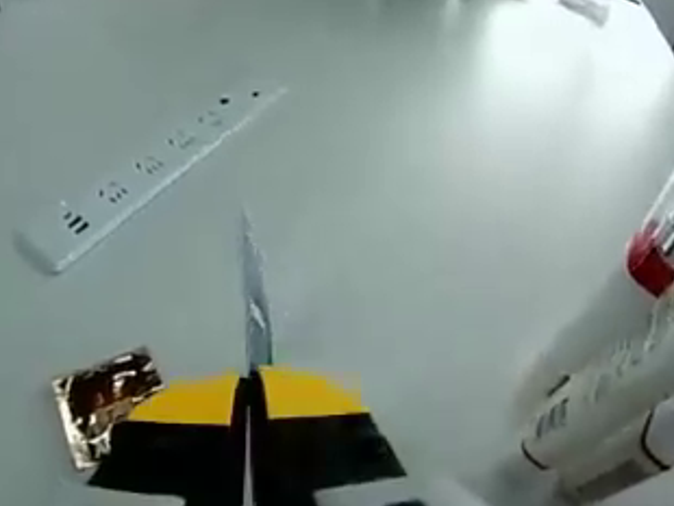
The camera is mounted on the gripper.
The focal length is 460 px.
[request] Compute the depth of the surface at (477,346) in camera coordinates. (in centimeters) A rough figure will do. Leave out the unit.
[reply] 29
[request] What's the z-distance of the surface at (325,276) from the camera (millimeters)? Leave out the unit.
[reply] 308
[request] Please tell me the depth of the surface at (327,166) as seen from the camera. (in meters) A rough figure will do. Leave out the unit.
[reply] 0.38
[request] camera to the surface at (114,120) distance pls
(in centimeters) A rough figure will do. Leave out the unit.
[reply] 39
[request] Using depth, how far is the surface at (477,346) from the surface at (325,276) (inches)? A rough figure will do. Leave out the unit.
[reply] 4
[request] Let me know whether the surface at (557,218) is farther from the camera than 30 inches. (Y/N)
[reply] N
